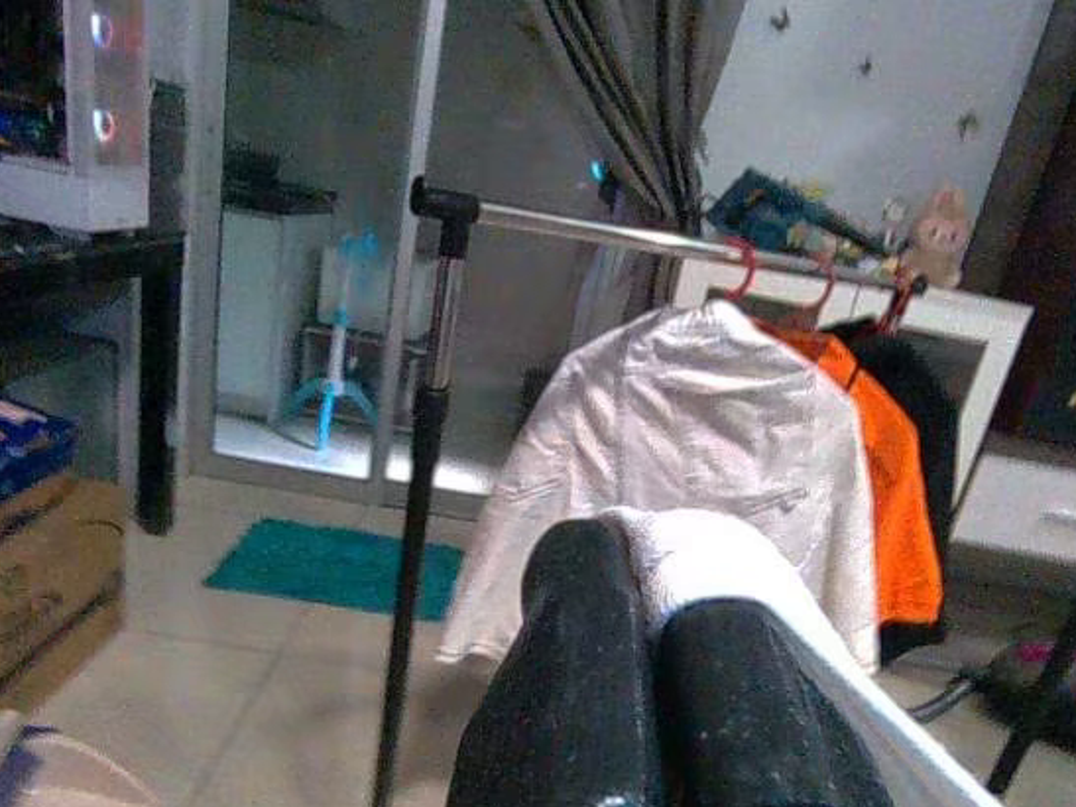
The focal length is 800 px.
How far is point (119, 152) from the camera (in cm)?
130.9
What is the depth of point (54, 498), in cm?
121.2
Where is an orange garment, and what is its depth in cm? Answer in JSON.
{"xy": [909, 575], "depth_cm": 92.2}
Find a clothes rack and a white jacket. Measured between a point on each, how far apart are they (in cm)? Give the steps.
Clothes rack: pixel (459, 211), depth ≈ 67.1 cm
White jacket: pixel (677, 412), depth ≈ 89.7 cm
Offset in the image plane ≈ 26.2 cm
Depth offset = 89.7 - 67.1 = 22.6 cm
Straight-line distance = sqrt(offset in the image plane^2 + depth offset^2) = sqrt(26.2^2 + 22.6^2) = 34.6 cm
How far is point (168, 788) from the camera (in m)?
1.129
